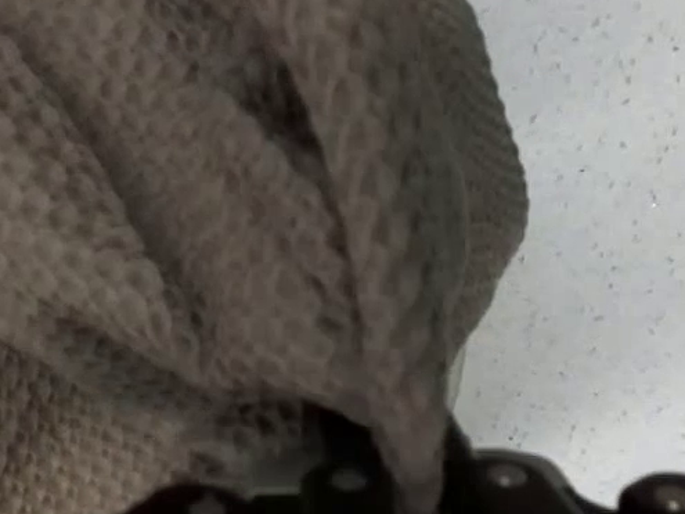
By what amount is the brown towel located at (94, 212) deeper than the point at (490, 507) in cm? Roughly is fine. Digits only.
4
By what amount is the point at (641, 105) deeper than the point at (125, 146) in cm? Roughly is fine. Digits only.
24
By what amount is the point at (678, 153) deeper than the point at (229, 54) in cm? Roughly is fine. Digits only.
25
What distance is there between the point at (641, 105) and the brown towel located at (94, 212) in cm? Roughly is fine. Digits only.
29
distance camera the point at (533, 86)
Answer in cm. Roughly is fine. Digits only.
38
distance from camera to the point at (635, 371) in cm? Roughly is fine. Digits only.
44
Next, the distance between the point at (490, 507) and the point at (635, 371). Answer in cm. Roughly is fine. Digits only.
33
Let me check the distance from the point at (229, 54) to the point at (533, 86). Answer in cm. Roughly is fine. Digits only.
23
